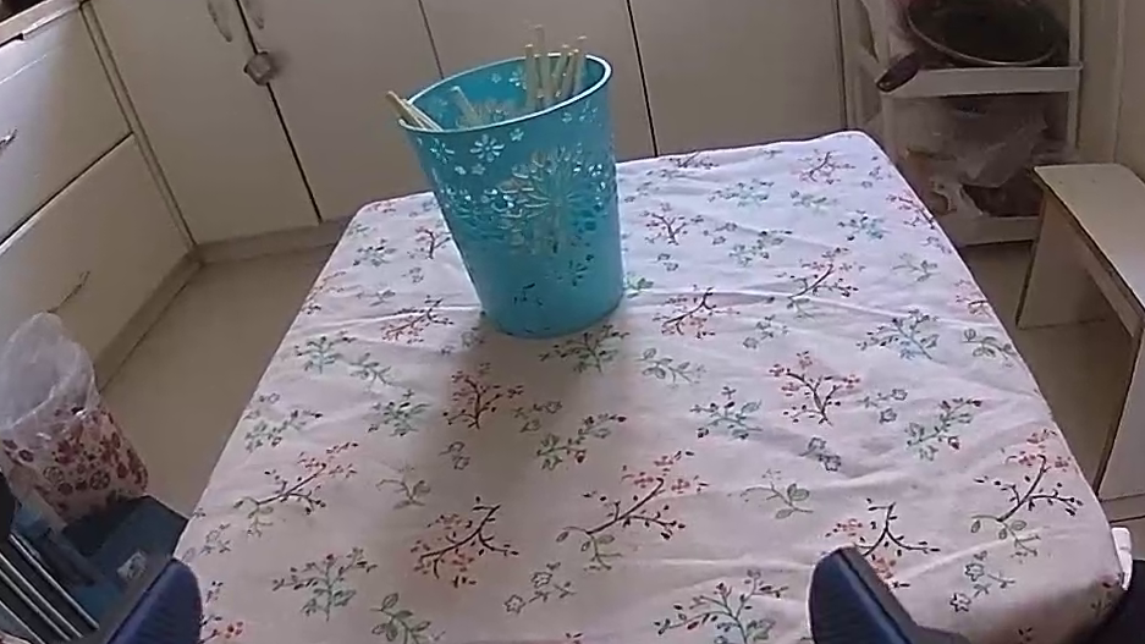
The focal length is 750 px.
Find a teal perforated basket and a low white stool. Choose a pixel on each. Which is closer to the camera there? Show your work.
Teal perforated basket: at (527, 194), depth ≈ 42.9 cm
Low white stool: at (1141, 317), depth ≈ 57.9 cm
Compare the depths: 42.9 < 57.9
Closer: teal perforated basket
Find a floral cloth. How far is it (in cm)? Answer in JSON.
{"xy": [629, 462], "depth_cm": 39.4}
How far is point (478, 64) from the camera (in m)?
1.33
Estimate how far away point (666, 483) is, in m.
0.38
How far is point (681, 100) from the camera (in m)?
1.31
